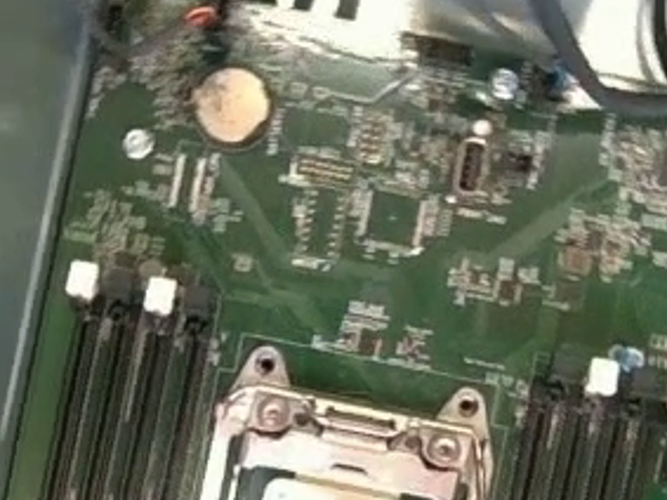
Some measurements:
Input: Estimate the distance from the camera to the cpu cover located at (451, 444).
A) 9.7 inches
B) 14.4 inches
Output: A
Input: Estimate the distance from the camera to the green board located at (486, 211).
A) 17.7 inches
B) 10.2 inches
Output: B
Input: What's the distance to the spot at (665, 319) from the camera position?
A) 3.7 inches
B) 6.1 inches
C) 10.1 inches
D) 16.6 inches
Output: C
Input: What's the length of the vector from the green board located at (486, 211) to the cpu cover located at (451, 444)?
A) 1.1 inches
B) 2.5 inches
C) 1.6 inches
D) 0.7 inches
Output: B
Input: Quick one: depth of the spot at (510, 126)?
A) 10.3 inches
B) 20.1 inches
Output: A
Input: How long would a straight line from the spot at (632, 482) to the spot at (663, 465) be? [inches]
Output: 0.5 inches.
